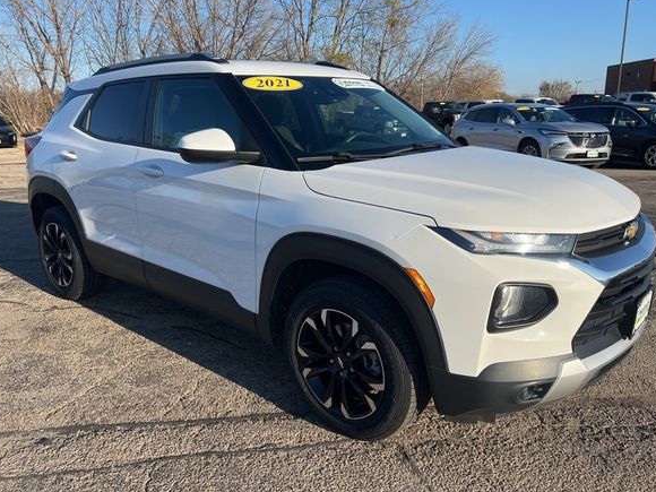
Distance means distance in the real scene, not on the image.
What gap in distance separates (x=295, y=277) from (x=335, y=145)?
776mm

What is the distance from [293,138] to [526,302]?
1.49m

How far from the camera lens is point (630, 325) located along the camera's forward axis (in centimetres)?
263

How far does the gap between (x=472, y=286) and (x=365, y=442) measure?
3.44 ft

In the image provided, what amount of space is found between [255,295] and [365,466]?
103 centimetres

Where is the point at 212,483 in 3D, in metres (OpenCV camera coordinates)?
(-0.51, 1.05, 2.55)

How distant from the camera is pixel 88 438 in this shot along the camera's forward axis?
2.89 metres

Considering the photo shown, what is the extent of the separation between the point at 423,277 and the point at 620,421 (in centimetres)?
150

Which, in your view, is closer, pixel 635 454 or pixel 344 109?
pixel 635 454

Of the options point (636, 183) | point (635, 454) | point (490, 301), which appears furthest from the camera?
point (636, 183)

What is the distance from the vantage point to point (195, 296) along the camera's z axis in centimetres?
349

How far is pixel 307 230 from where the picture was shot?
8.82 feet

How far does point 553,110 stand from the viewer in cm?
1439

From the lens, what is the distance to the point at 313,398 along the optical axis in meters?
2.96

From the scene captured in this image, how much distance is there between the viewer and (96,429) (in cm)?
297

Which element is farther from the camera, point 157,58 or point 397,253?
point 157,58

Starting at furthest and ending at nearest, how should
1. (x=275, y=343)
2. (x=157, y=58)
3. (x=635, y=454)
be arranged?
(x=157, y=58) → (x=275, y=343) → (x=635, y=454)

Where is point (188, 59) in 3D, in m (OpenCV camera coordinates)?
(-0.88, -1.17, 3.61)

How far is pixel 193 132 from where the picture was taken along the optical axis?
320 cm

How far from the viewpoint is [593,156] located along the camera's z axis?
13.2 meters

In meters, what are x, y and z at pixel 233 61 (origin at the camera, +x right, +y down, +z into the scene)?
(-0.58, -1.13, 3.51)

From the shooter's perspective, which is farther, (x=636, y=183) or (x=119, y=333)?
(x=636, y=183)

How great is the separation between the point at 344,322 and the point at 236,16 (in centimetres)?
1985
